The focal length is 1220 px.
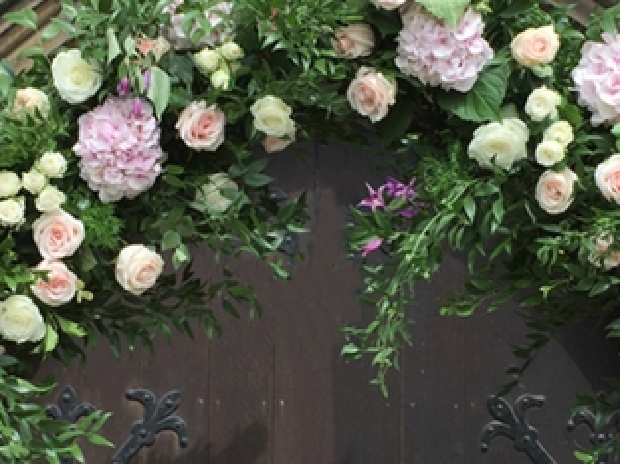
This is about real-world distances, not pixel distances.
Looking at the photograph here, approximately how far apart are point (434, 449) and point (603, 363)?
0.42 metres

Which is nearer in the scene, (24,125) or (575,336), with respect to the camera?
(24,125)

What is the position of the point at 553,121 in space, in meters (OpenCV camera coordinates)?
(0.37, -0.17, 1.86)

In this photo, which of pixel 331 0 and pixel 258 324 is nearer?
pixel 331 0

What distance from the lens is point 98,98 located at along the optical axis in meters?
1.92

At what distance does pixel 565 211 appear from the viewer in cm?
189

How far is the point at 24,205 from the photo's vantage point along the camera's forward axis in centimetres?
188

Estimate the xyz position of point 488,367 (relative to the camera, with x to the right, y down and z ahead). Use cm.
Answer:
(40, 30, 270)

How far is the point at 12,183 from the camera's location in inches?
73.2

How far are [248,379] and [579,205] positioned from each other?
3.36ft

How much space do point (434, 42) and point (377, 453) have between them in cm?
115

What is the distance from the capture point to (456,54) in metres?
1.82

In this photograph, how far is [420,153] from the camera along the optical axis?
1.95m

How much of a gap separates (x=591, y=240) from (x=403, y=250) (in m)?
0.28

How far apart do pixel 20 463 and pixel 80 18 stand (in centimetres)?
70

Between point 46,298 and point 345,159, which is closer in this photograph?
point 46,298

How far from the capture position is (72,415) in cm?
263

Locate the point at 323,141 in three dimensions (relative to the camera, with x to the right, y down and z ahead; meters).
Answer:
(0.02, -0.15, 2.07)

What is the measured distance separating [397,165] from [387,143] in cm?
10

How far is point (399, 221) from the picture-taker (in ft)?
6.44

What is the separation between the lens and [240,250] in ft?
6.77
